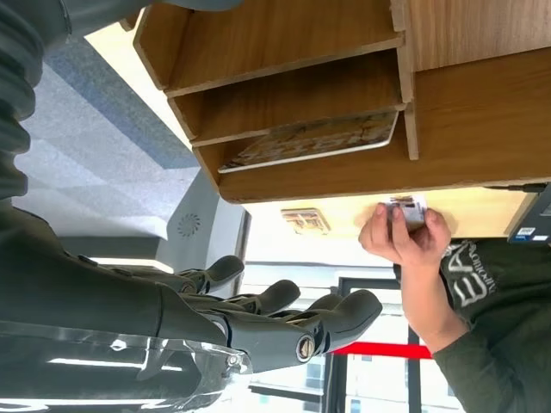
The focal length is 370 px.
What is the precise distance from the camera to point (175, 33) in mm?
167

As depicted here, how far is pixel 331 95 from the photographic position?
15.4 centimetres

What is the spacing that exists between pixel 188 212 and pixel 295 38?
4.093ft

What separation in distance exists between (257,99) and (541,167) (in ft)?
0.384

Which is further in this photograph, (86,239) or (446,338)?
(86,239)

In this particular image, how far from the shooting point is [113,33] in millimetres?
274

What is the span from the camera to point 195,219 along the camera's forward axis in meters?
1.319

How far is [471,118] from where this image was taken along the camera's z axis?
6.15 inches

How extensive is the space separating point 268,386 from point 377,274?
4.562 feet

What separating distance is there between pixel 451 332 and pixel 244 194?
64.8 centimetres

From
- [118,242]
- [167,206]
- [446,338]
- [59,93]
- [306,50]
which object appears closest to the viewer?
[306,50]

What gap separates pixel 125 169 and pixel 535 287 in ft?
6.557

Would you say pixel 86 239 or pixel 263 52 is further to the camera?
pixel 86 239

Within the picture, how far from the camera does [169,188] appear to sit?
7.440 feet

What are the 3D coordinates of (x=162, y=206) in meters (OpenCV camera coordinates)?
(-0.774, 0.003, 2.540)

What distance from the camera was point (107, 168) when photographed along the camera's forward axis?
2.141 meters

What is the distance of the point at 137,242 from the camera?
3125mm

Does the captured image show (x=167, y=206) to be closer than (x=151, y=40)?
No

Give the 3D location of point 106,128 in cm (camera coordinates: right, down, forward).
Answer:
(-80.8, -37.3, 177.4)

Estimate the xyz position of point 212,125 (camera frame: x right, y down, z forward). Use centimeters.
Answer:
(-3.0, -3.8, 17.5)

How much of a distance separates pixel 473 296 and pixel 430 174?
30.00 inches

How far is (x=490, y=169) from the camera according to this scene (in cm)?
14.2

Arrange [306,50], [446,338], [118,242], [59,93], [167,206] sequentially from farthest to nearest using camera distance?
1. [118,242]
2. [167,206]
3. [59,93]
4. [446,338]
5. [306,50]
